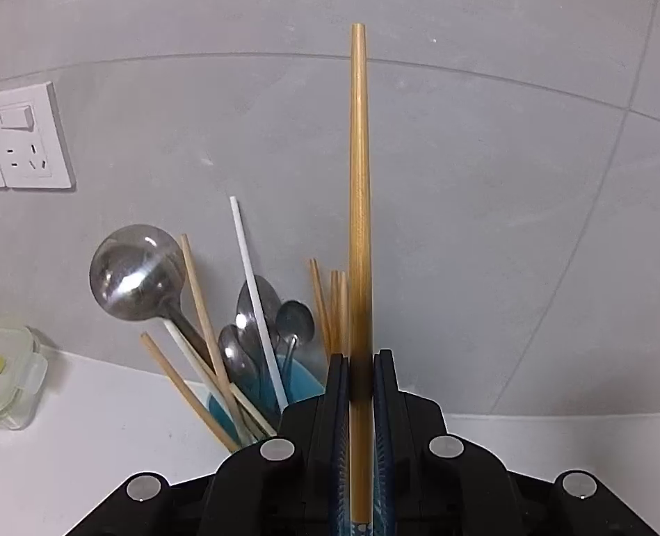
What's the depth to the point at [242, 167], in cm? The camera is 26.9 centimetres from the point at [242, 167].
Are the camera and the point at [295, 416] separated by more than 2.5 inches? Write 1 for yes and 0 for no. 1
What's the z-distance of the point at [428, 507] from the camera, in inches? It's 2.5 inches away.
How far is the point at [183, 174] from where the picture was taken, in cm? Roughly 27.7 centimetres from the viewpoint.
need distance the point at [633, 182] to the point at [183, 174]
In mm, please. Estimated: 307 millimetres.
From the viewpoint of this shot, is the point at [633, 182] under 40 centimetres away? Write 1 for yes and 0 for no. 1
